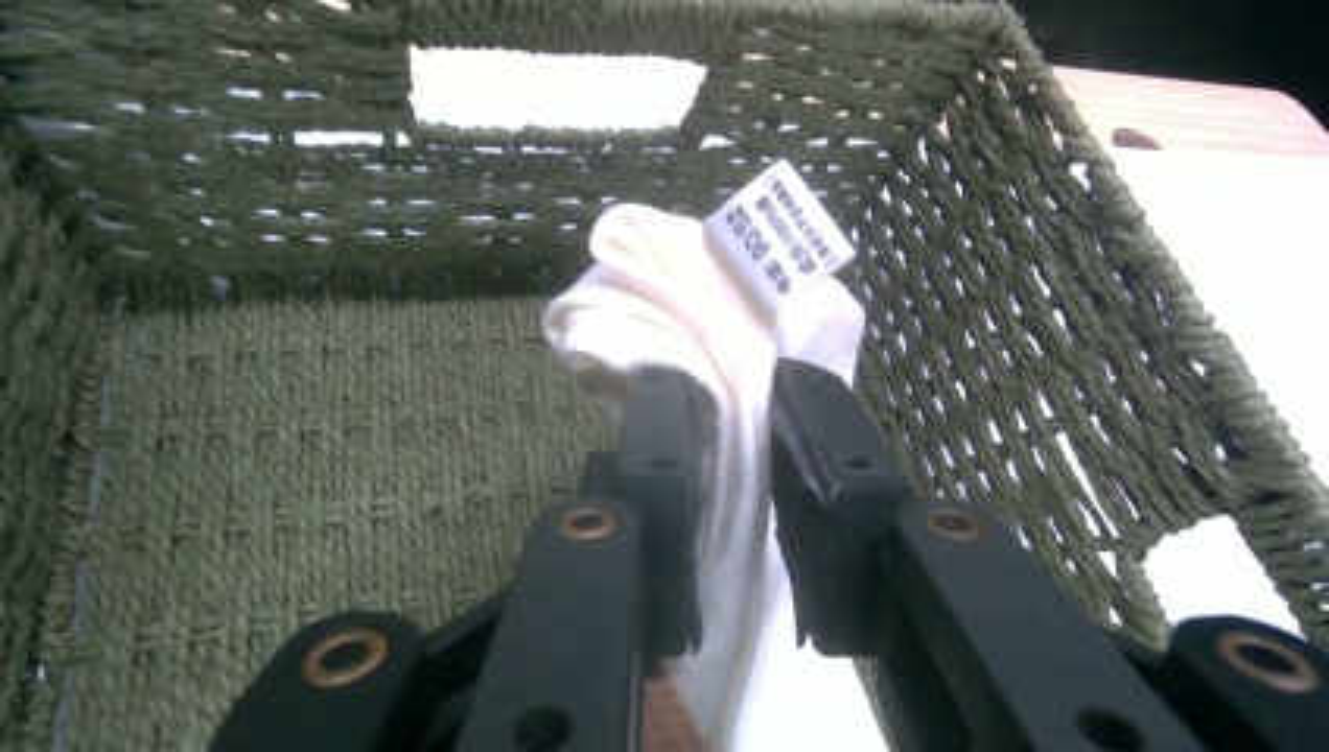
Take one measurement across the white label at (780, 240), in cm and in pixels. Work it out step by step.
Actual size: about 1.9 cm
Edge pixels: (743, 190), (813, 283)
Apparent size = sqrt((813 - 743)^2 + (283 - 190)^2) = 116 px
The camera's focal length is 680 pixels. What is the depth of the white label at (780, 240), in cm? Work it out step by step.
Depth = focal length * actual size / apparent size = 680 * 1.9 / 116 = 11.1 cm
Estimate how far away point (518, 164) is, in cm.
20.0
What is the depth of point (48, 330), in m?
0.171
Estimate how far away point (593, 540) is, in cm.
6.9
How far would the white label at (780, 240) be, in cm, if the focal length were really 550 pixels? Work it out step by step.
Depth = focal length * actual size / apparent size = 550 * 1.9 / 116 = 9.0 cm
